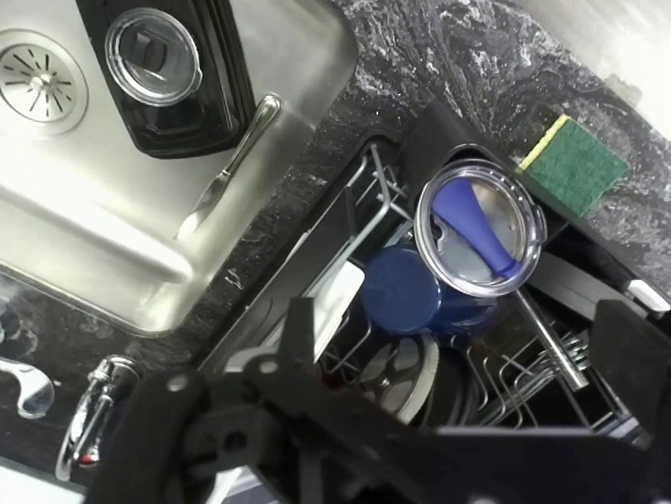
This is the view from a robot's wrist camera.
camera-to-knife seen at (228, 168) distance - 61.6 cm.
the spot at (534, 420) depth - 48.6 cm.
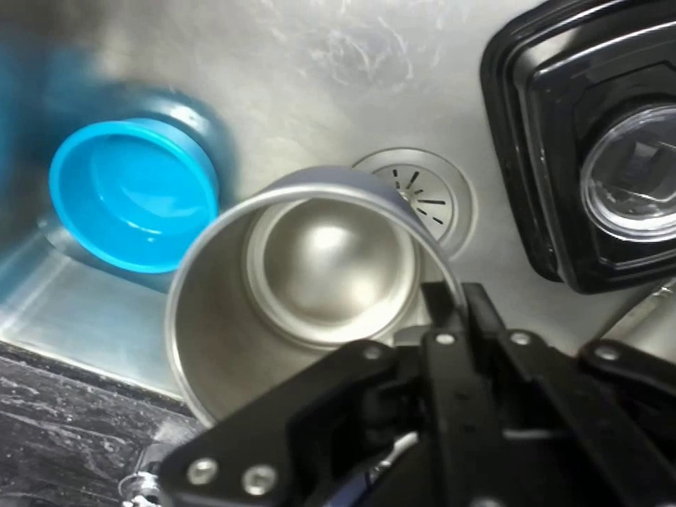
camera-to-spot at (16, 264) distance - 35.2 cm.
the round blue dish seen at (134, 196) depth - 40.1 cm.
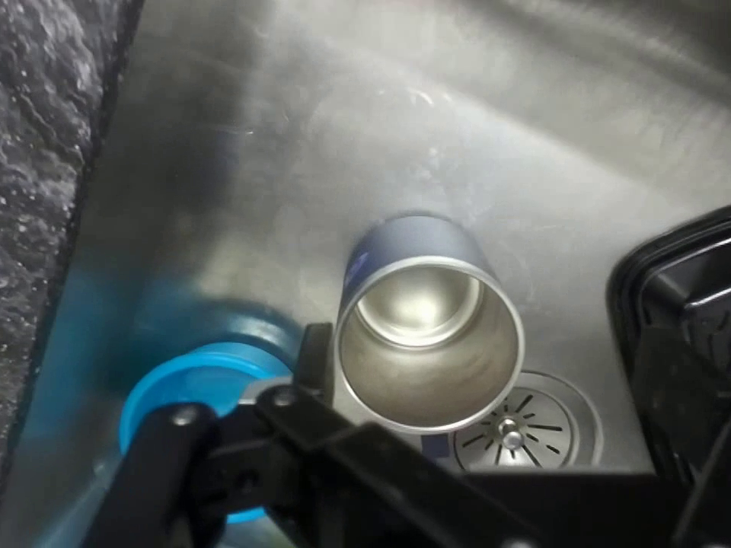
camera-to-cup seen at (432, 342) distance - 35.5 cm.
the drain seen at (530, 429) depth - 38.0 cm.
